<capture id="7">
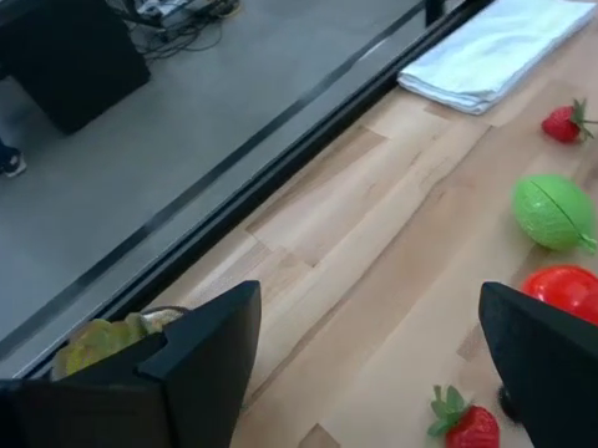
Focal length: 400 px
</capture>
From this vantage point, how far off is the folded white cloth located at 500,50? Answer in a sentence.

The camera is separated from the folded white cloth located at 500,50 by 44.9 centimetres.

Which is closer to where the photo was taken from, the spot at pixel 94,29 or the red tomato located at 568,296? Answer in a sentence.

Of the spot at pixel 94,29 and the red tomato located at 568,296, nearest the camera position is the red tomato located at 568,296.

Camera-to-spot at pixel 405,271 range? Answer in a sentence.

From where the picture was taken, the spot at pixel 405,271 is about 31.7 centimetres away.

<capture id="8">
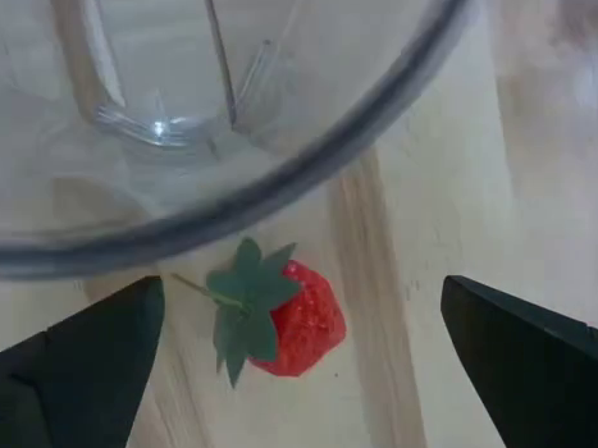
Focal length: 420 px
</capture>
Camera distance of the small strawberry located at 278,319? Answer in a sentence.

The small strawberry located at 278,319 sits 12.4 centimetres from the camera.

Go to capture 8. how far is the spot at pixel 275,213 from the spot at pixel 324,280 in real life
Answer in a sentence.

The spot at pixel 324,280 and the spot at pixel 275,213 sit about 2.7 centimetres from each other.

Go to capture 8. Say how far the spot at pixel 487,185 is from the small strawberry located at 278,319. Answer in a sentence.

The estimated distance from the small strawberry located at 278,319 to the spot at pixel 487,185 is 8.3 centimetres.

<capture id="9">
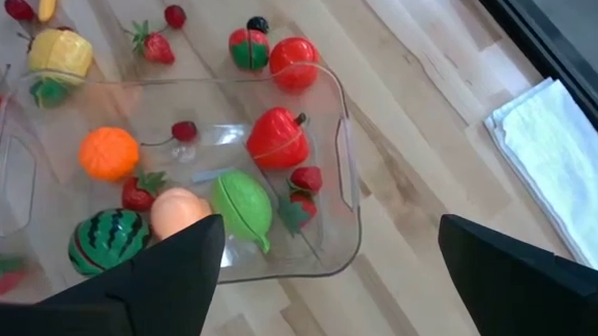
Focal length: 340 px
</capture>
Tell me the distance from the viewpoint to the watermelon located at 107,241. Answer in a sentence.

The watermelon located at 107,241 has a depth from the camera of 27.0 centimetres.

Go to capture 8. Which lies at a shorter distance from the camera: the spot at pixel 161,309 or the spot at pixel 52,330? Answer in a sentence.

Out of the spot at pixel 161,309 and the spot at pixel 52,330, closest to the camera is the spot at pixel 52,330.

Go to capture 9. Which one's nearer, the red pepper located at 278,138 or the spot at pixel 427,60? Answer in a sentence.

Between the red pepper located at 278,138 and the spot at pixel 427,60, the one that comes first in depth is the red pepper located at 278,138.

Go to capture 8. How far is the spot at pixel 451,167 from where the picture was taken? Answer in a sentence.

From the lens, the spot at pixel 451,167 is about 14.0 centimetres away.

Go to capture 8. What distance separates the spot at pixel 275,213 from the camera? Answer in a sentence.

Relative to the camera, the spot at pixel 275,213 sits at a depth of 13.3 centimetres.

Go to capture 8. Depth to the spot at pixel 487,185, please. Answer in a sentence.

The distance from the camera to the spot at pixel 487,185 comes out to 14.3 centimetres.

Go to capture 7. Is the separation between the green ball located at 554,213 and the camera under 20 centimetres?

no

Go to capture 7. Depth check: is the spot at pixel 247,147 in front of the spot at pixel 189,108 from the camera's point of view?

yes

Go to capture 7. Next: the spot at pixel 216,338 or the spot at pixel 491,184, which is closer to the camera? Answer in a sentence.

Weighing the spot at pixel 216,338 against the spot at pixel 491,184 for camera distance, the nearer is the spot at pixel 216,338.

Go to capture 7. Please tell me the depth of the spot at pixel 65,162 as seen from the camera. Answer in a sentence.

From where the picture was taken, the spot at pixel 65,162 is about 215.2 centimetres away.

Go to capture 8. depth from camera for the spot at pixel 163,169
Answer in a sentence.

The camera depth at the spot at pixel 163,169 is 12.6 centimetres.

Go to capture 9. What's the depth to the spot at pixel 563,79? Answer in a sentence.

From where the picture was taken, the spot at pixel 563,79 is about 39.2 centimetres away.

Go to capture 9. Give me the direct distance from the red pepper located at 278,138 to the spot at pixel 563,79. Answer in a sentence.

The actual distance between the red pepper located at 278,138 and the spot at pixel 563,79 is close to 35.5 centimetres.

